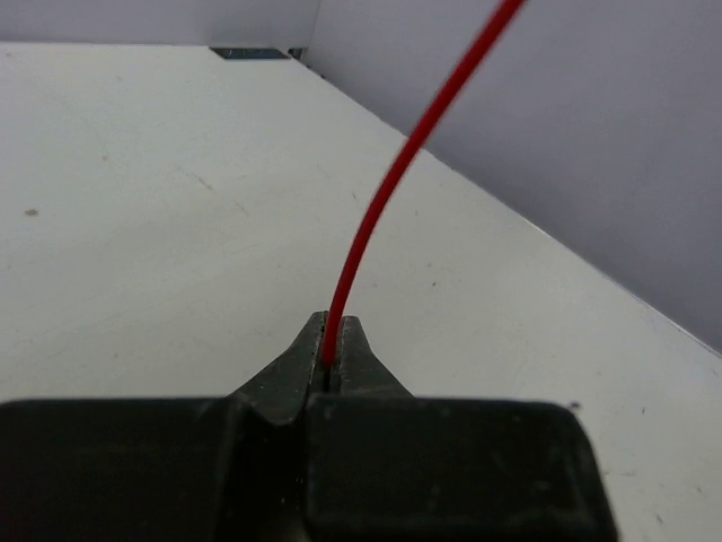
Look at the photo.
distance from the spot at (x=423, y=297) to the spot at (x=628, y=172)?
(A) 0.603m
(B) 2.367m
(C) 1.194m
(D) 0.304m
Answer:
D
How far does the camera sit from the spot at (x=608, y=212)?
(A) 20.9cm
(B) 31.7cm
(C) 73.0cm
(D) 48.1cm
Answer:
D
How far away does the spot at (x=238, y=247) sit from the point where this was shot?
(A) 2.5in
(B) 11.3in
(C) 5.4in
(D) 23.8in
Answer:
B
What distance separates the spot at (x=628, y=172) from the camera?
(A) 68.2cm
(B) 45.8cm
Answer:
B
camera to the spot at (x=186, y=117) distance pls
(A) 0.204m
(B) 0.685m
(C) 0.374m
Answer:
C
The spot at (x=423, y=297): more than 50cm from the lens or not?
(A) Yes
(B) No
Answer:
B
